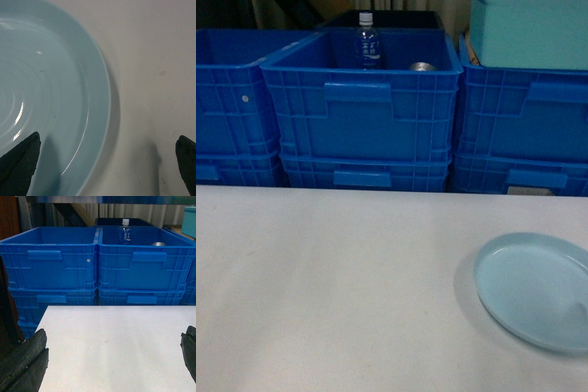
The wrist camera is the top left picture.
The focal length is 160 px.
- how to center the jaws on the pale sky-blue glossy plastic tray located at [21, 93]? left or right, up or down, how much
- The move is 6.2 cm to the left and 1.5 cm up.
